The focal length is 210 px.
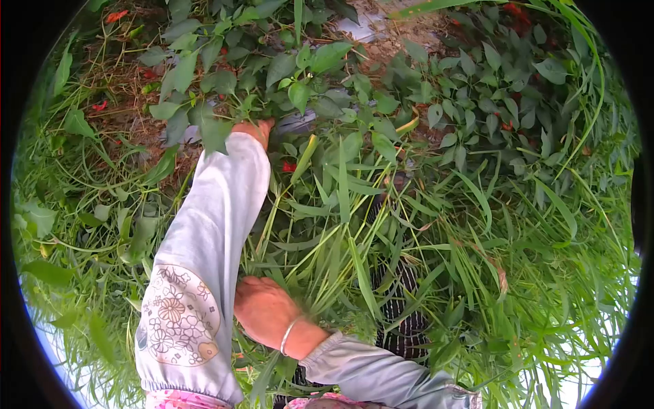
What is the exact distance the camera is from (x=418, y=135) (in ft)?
1.594

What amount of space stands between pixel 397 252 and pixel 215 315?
0.330m

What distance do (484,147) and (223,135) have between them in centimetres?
50.7

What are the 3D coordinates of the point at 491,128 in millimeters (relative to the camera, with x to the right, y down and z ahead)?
(276, -131, 257)

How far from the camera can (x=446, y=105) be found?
292 millimetres

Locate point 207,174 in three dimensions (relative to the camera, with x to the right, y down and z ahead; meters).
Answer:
(-0.161, -0.040, 0.240)

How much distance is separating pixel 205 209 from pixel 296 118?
1.043ft

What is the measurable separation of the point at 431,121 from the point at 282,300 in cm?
37.2

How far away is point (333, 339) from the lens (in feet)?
0.726

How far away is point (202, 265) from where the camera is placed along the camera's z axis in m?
0.162

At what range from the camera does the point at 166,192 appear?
0.469m

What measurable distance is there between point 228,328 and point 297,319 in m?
0.102

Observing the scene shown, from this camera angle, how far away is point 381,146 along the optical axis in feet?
0.896

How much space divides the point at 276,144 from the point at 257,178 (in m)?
0.143

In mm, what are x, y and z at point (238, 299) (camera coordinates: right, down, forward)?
(-117, 122, 230)

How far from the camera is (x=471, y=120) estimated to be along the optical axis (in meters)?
0.275

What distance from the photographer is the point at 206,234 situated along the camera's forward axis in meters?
0.185

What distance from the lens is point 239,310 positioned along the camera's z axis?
21.9cm
